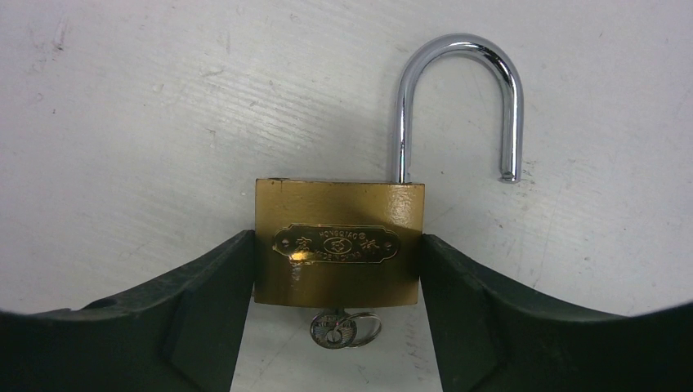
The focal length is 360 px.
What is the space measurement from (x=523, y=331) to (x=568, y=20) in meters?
0.145

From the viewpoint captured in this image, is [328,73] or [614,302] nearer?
[328,73]

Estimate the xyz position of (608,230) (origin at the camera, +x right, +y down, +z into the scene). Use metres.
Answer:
(0.122, 0.016, 0.161)

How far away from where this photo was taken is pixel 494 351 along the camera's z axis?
75 mm

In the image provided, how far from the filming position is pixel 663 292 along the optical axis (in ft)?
0.548

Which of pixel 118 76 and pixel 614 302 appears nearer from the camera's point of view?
pixel 118 76

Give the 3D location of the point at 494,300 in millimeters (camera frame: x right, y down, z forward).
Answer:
(32, 23, 76)

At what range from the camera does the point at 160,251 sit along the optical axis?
0.491ft

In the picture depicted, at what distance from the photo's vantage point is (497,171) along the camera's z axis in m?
0.155

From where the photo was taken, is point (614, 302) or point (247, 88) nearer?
point (247, 88)

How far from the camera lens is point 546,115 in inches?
6.02

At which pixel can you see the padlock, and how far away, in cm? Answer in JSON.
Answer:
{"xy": [339, 243], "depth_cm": 13.5}

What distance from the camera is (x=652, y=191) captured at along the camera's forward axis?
16.0 centimetres

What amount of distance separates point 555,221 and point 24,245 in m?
0.229

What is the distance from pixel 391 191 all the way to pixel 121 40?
0.399ft

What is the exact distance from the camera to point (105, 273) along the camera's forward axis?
0.149 metres

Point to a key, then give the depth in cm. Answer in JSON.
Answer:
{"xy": [343, 331], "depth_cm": 15.4}

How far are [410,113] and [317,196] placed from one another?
0.053m

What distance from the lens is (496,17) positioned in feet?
0.481
